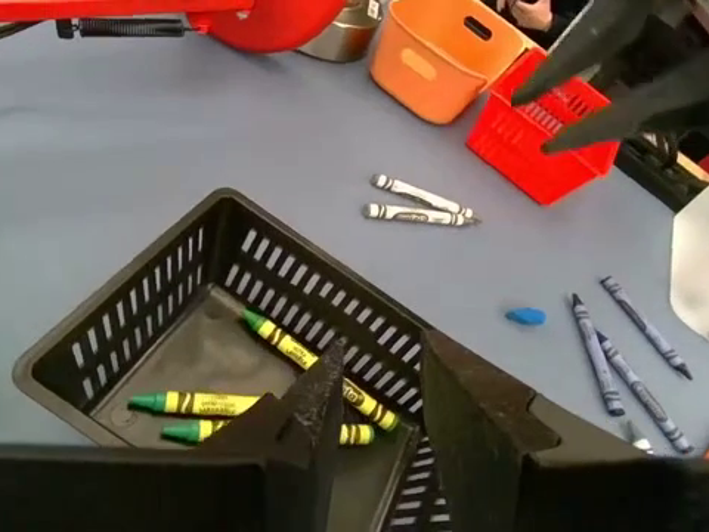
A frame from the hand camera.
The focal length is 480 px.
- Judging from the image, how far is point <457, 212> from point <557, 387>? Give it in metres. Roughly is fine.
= 0.14
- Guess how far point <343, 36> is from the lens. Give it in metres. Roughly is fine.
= 0.40
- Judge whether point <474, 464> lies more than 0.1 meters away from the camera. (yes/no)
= no
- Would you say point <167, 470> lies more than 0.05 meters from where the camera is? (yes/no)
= no
